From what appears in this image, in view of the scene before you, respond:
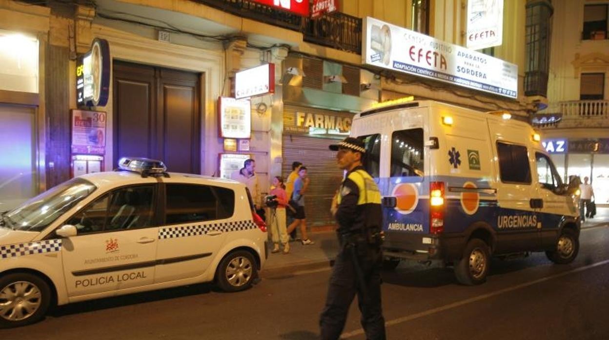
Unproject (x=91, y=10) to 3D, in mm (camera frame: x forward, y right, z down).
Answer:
(8609, -3836, -2885)

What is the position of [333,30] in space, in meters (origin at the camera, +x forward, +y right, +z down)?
(12.88, 0.77, -3.76)

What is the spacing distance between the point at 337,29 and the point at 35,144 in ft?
26.1

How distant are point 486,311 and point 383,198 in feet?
7.15

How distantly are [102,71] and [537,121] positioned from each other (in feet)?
54.3

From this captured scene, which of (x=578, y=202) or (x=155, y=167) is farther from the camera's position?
(x=578, y=202)

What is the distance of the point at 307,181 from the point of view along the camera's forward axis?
33.8 feet

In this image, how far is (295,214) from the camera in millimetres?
10219

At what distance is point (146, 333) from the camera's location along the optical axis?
4848 millimetres

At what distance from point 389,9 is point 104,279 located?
473 inches

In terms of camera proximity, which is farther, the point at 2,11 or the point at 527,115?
the point at 527,115

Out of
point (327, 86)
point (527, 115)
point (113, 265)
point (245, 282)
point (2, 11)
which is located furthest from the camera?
point (527, 115)

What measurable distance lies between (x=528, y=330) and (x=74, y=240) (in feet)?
16.4

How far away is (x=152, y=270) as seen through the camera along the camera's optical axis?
5723 millimetres

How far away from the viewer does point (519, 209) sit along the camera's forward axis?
7793mm

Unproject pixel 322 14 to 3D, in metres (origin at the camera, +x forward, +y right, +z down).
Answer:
(11.42, 0.43, -3.72)

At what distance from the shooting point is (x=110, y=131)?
9.20 meters

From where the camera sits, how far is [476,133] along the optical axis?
7266 millimetres

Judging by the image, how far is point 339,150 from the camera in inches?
163

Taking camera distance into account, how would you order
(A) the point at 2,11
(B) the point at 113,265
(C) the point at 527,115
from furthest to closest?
(C) the point at 527,115, (A) the point at 2,11, (B) the point at 113,265

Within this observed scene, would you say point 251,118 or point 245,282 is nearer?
point 245,282

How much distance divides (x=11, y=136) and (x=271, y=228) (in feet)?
16.3

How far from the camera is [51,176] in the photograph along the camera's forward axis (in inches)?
338
